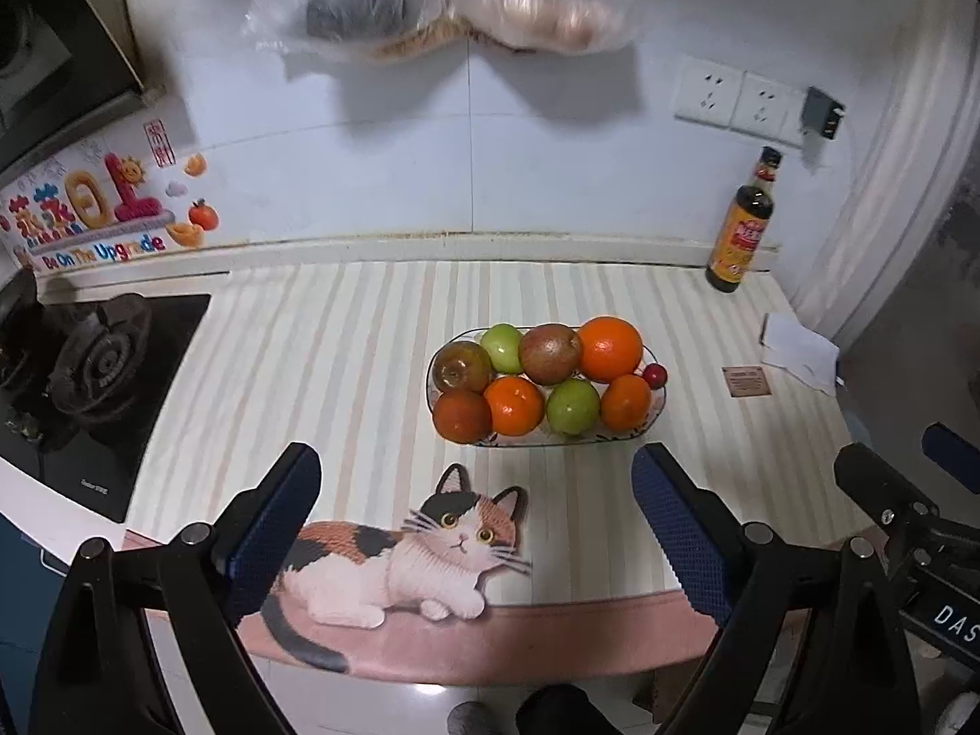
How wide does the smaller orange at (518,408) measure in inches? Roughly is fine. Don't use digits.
two inches
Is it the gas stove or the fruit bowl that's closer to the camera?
the fruit bowl
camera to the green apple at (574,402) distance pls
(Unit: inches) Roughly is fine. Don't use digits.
sixteen inches
